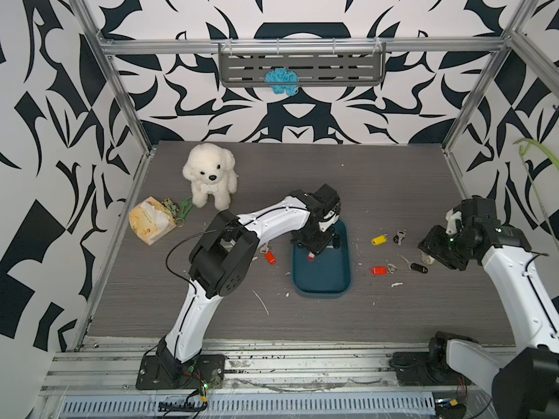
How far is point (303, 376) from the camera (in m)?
0.748
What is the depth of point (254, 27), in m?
0.916
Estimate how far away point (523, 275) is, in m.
0.495
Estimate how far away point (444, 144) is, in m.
1.256
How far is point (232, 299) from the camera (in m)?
0.863
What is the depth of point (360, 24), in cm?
92.0
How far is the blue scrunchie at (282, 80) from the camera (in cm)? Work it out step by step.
Real span ≈ 9.6 cm
Endpoints: (266, 80), (299, 80)
Apparent span = 299 - 266 = 33 px
Focal length ≈ 320 px
Depth = focal length * real span / apparent span = 320 * 9.6 / 33 = 93.1 cm
